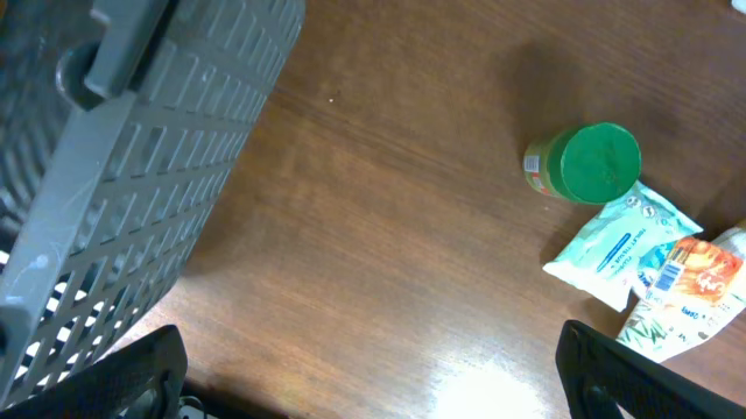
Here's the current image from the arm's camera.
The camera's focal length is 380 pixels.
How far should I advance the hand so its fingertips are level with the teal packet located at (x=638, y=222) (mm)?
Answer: Measured along the approach axis, the fingertips are short of the teal packet located at (x=638, y=222) by 236 millimeters.
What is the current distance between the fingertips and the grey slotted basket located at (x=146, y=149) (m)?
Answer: The separation between the fingertips and the grey slotted basket located at (x=146, y=149) measures 0.144 meters.
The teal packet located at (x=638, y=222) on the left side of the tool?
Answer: no
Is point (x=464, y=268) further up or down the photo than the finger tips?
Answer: Point (x=464, y=268) is further up in the photo.
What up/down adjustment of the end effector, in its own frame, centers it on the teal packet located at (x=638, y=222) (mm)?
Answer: The gripper's vertical error to the teal packet located at (x=638, y=222), expressed in its own frame, is 90 millimeters down.
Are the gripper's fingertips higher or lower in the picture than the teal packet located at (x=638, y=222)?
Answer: The gripper's fingertips are lower in the picture.
